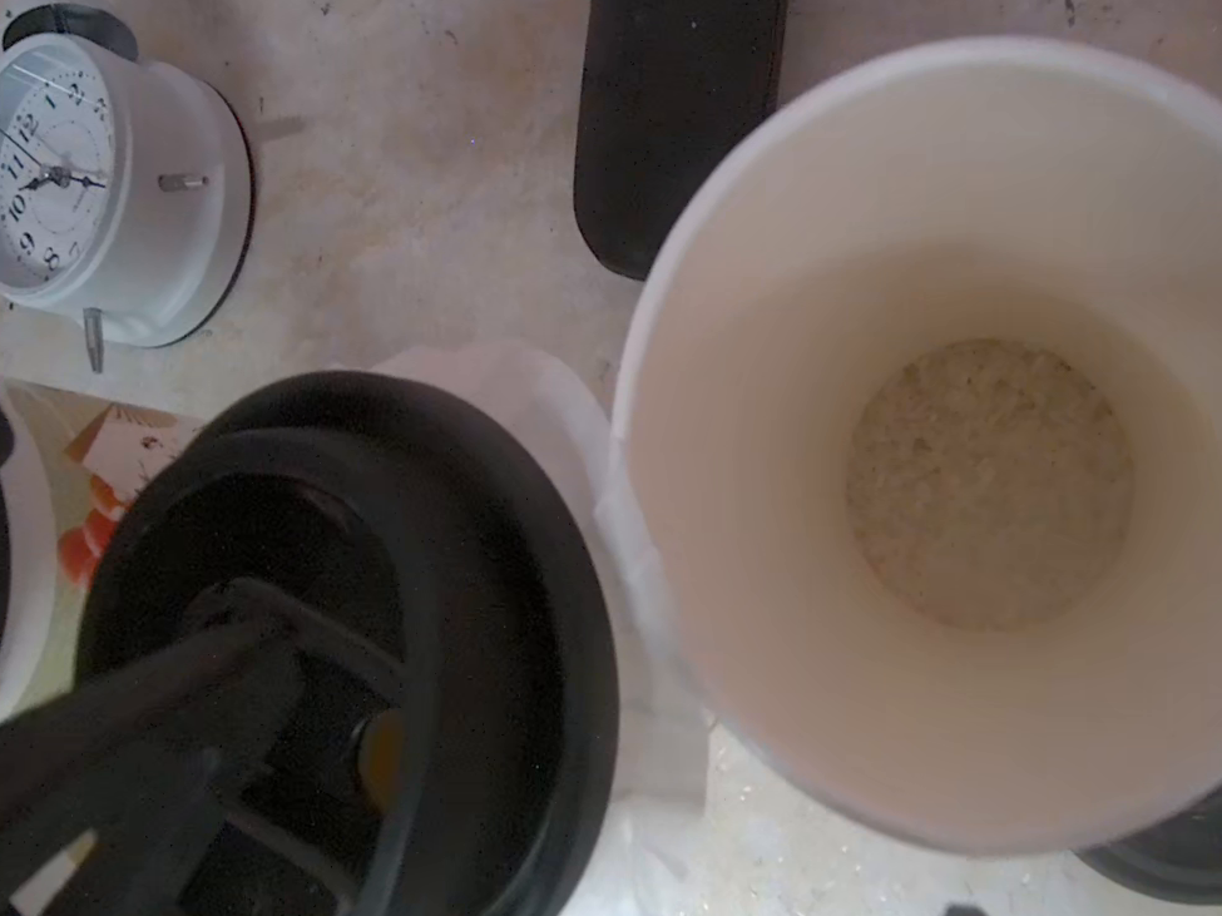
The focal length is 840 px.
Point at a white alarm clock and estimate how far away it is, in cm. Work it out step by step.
Pixel: (95, 154)
Opposite edges: (1, 296), (180, 70)
Span in pixels = sqrt((180 - 1)^2 + (296 - 70)^2) = 288 px
Physical span: about 11.4 cm
Depth = focal length * physical span / span in pixels = 840 * 11.4 / 288 = 33.2 cm
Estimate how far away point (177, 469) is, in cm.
12.6
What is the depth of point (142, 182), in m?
0.330
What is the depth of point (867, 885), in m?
0.273
